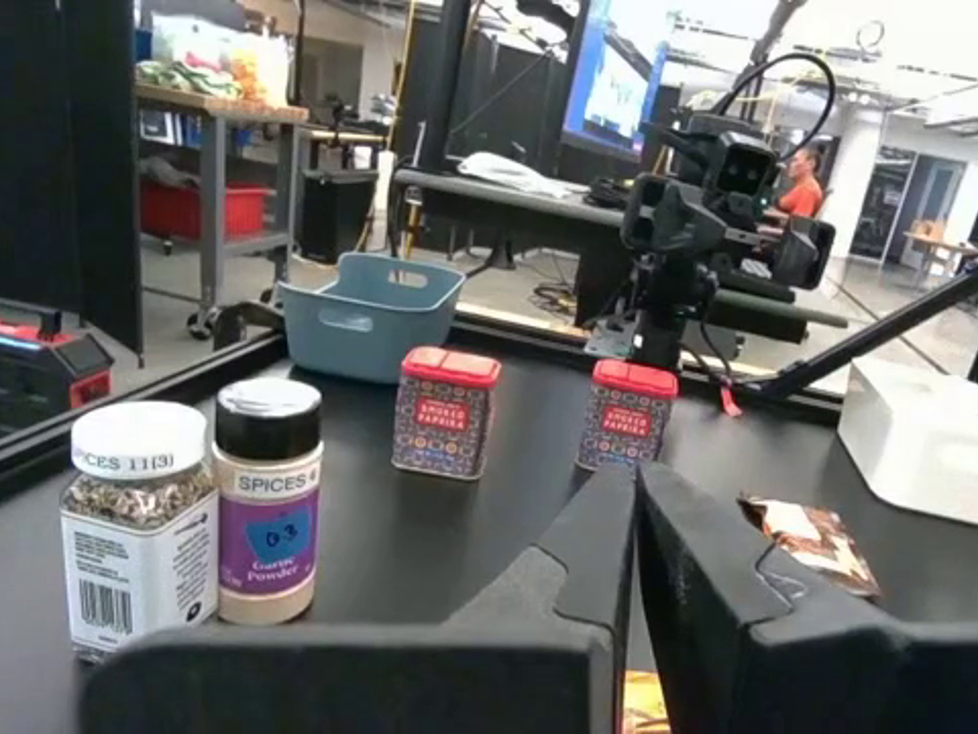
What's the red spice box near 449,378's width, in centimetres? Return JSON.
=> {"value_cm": 6.5}
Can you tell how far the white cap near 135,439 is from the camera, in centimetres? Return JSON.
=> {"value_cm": 24.7}
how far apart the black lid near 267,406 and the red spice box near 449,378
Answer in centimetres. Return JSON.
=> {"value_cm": 17.6}
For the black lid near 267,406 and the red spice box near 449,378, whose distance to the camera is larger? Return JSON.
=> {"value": "red spice box"}
